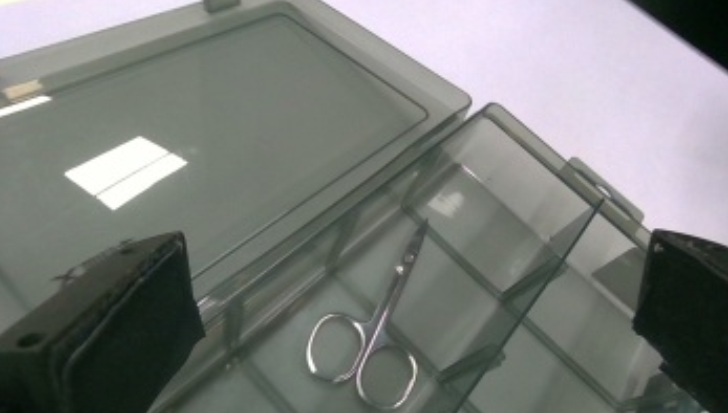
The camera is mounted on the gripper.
estimated depth of the small scissors at <376, 328> ... 17 cm
point <439, 202> range from camera ... 22 cm
camera-to-point <294, 177> distance ... 20 cm
